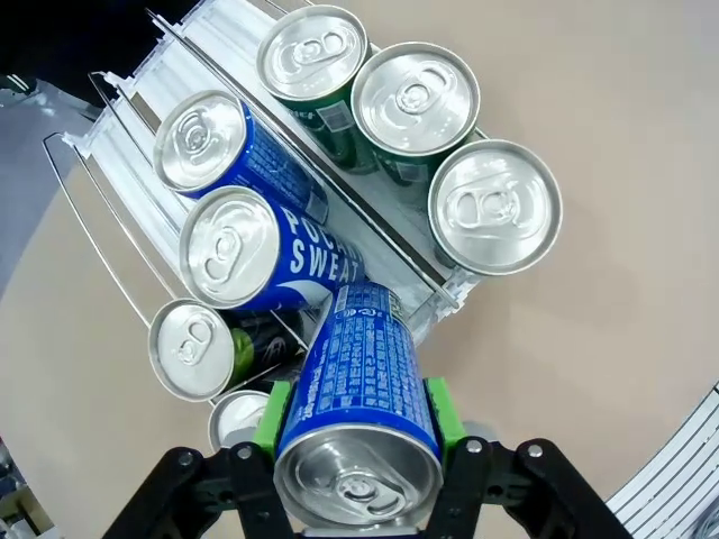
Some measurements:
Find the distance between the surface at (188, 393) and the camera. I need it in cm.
18.5
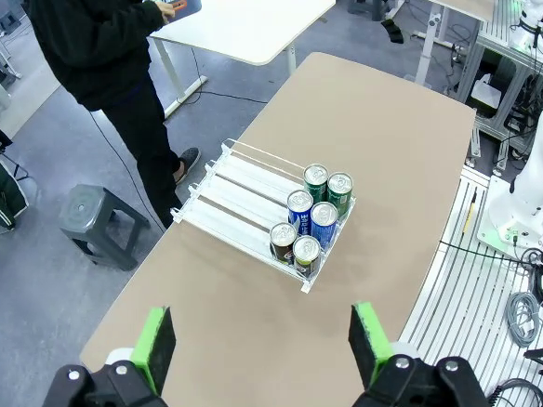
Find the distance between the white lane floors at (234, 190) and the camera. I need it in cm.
83.6
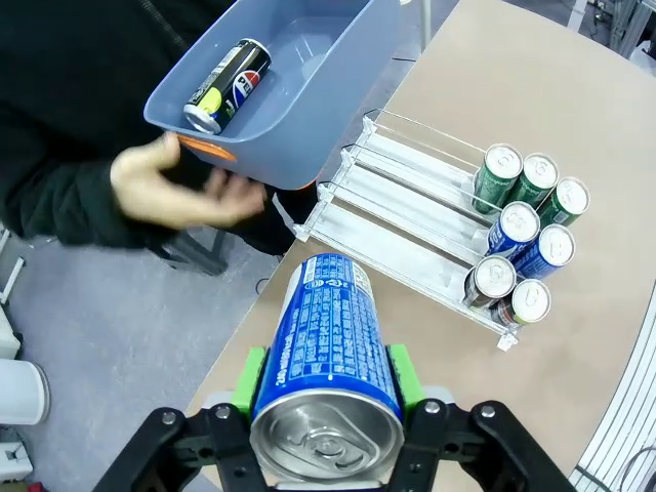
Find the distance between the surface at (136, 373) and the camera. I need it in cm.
153.7
